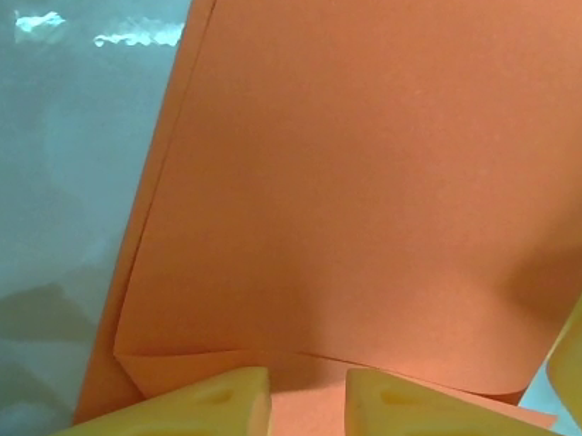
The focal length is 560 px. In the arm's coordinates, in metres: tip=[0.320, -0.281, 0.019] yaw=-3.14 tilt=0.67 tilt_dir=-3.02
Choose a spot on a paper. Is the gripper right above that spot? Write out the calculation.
Paper: at (425, 129)
Where the gripper would land: (304, 391)
Offset right in the image ≈ 0.019 m
Offset up in the image ≈ 0.044 m
Image right, in the arm's axes = (cos(yaw), sin(yaw)) = (cos(-3.14), sin(-3.14)) = (-1.000, -0.002)
Image up, in the arm's axes = (-sin(yaw), cos(yaw)) = (0.002, -1.000)
Move = offset right · image right + offset up · image up = 0.019 · (-1.000, -0.002) + 0.044 · (0.002, -1.000) = (-0.019, -0.044) m
New position = tip + move = (0.320, -0.281) + (-0.019, -0.044) = (0.301, -0.325) m
Length of the move = √((-0.019)² + (-0.044)²) = 0.048 m
Lined up (within 0.02 m)? 0.048 ≥ 0.02, so no
